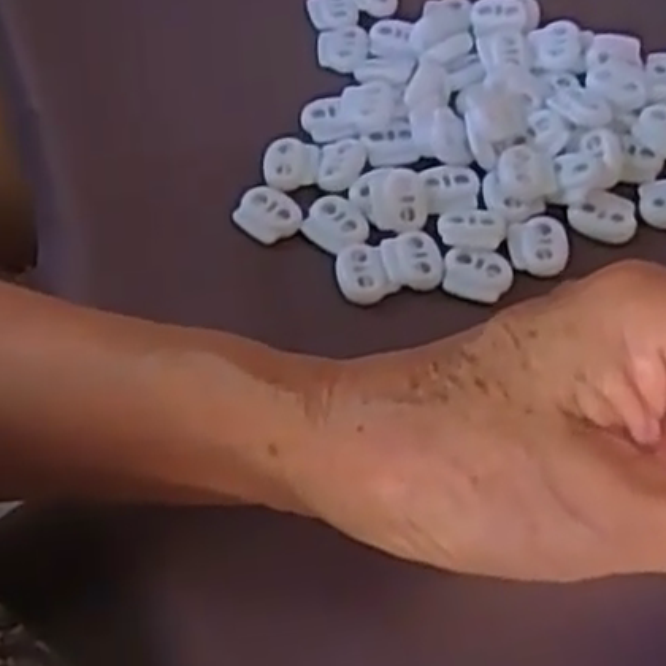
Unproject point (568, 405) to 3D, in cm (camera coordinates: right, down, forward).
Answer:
(4.8, 1.5, 23.1)

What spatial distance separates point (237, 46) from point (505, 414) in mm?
808

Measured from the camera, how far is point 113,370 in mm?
268

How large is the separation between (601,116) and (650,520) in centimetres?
19.8

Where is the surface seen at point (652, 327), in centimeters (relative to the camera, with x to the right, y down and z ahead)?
(6.5, -0.1, 22.7)

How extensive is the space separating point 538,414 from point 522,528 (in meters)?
0.023

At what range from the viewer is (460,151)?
383 millimetres

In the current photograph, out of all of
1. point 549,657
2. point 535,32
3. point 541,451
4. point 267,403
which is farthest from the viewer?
point 535,32

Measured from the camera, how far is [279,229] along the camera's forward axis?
0.370 meters

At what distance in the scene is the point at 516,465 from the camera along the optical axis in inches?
8.97

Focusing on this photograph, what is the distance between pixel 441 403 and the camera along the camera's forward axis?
0.768ft

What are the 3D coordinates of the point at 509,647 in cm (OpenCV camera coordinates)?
(4.6, 8.1, 29.8)

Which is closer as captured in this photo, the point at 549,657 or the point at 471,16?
the point at 549,657

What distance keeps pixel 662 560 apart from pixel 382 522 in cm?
5.7

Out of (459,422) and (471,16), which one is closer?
(459,422)

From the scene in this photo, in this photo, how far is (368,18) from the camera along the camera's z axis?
16.60 inches

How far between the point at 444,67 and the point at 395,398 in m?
0.199

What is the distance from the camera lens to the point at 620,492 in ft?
0.742

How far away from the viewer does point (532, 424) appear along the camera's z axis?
228 mm

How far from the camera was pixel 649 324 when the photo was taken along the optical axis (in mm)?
228

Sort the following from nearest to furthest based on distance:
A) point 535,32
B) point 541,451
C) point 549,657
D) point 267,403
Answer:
point 541,451 < point 267,403 < point 549,657 < point 535,32

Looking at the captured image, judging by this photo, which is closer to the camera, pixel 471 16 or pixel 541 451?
pixel 541 451

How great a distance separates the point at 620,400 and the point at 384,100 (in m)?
0.191
